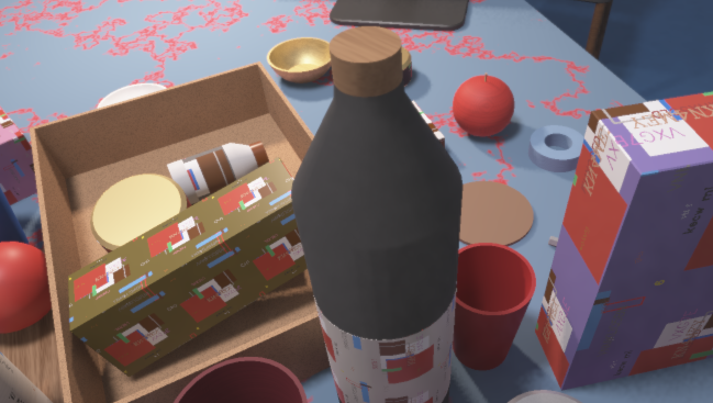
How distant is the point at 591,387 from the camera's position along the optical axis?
0.436 m

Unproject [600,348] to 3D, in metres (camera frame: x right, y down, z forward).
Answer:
(0.179, 0.108, 0.397)

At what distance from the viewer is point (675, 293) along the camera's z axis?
0.362 metres

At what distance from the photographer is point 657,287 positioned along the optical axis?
1.155 feet

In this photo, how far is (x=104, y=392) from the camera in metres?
0.474

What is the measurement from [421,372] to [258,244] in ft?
0.582

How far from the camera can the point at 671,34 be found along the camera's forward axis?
2.221 metres

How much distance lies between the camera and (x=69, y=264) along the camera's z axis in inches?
21.19

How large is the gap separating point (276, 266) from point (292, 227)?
3.9 cm

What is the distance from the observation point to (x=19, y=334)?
0.528m

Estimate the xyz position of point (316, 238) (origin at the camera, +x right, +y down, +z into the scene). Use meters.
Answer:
(-0.019, 0.018, 0.268)

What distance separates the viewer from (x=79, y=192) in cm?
66.0

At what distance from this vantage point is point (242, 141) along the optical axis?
706mm

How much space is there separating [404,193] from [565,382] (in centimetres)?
27.0

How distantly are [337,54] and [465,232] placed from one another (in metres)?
0.367

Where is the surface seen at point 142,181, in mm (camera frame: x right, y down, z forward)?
(-199, -18, 538)
